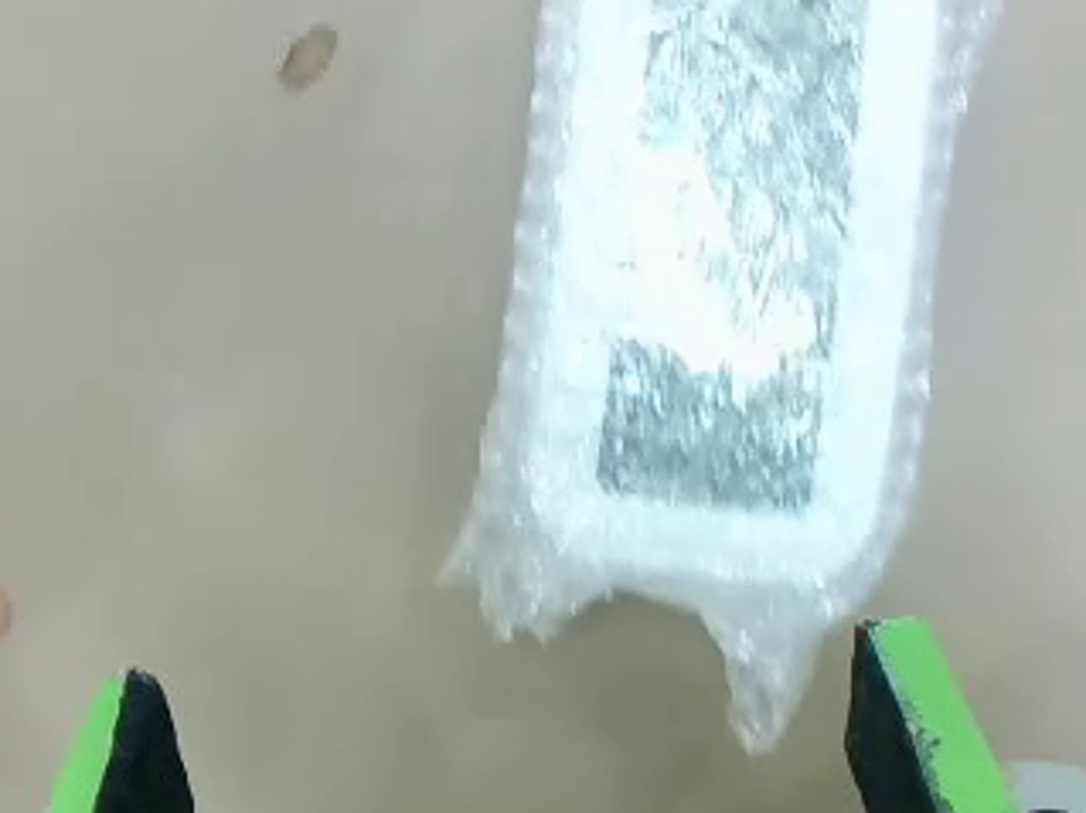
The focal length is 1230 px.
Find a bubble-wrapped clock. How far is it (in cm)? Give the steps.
Location: (743, 236)
Opposite edges: (519, 211), (935, 283)
Size in pixels = √((935 - 519)² + (283 - 211)²) = 422 px
True size ≈ 8.0 cm
Depth = focal length × true size / size in pixels = 1230 × 8.0 / 422 = 23.3 cm
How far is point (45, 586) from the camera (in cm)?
29.0
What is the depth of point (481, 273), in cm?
27.6
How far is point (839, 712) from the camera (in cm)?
27.7
